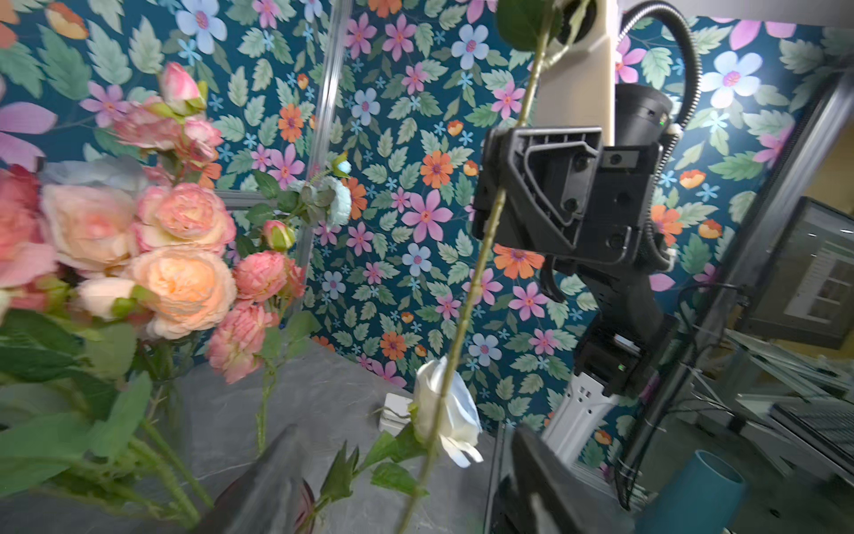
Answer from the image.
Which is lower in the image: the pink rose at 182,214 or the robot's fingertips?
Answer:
the robot's fingertips
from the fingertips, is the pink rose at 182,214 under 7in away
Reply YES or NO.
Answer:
NO
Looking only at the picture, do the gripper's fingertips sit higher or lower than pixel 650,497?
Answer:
higher
